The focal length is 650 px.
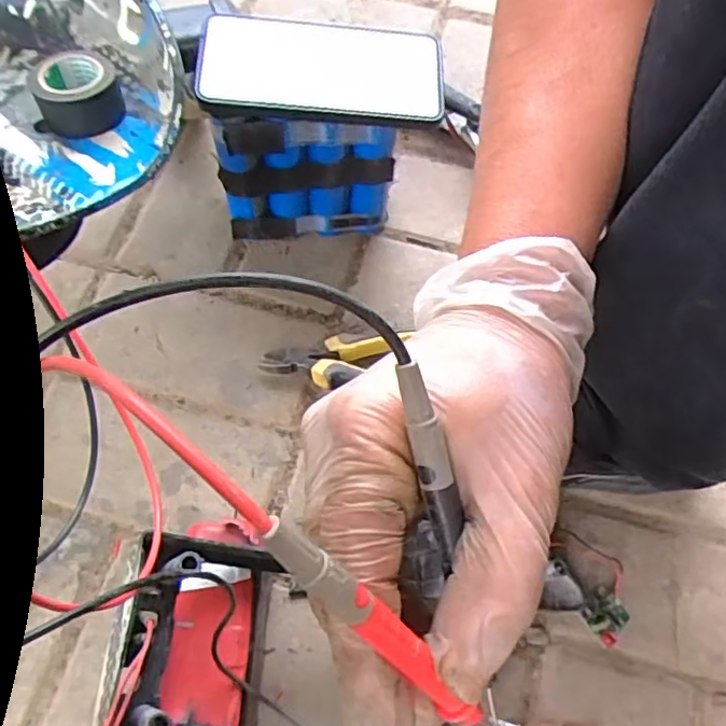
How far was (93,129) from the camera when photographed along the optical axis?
1.234 ft

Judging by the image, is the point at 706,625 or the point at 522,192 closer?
the point at 522,192

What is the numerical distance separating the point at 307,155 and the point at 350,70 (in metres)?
0.076

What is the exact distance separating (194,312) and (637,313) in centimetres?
36.1

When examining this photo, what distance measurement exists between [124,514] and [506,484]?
0.362m

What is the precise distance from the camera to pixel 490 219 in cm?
22.4

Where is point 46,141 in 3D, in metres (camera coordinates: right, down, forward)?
(-0.183, -0.128, 0.376)

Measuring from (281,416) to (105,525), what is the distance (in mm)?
145

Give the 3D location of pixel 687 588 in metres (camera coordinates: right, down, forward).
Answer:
(0.225, 0.156, 0.449)

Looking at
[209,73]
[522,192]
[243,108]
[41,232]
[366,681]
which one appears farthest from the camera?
[209,73]

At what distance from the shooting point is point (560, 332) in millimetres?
207

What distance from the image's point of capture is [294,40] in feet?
1.494

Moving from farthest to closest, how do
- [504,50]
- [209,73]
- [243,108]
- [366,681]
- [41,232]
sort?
[209,73]
[243,108]
[41,232]
[504,50]
[366,681]

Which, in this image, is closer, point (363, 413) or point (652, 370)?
point (363, 413)

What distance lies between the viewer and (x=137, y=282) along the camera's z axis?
537 millimetres

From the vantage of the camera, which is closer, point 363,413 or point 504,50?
point 363,413

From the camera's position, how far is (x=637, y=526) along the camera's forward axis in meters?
0.467

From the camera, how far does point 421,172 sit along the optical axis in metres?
0.602

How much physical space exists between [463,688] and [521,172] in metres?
0.162

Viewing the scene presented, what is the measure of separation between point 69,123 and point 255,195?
6.11 inches

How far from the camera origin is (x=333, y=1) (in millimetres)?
683

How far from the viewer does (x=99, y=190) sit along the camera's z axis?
0.352m

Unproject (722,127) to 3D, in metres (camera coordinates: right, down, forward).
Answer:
(0.094, -0.062, 0.170)
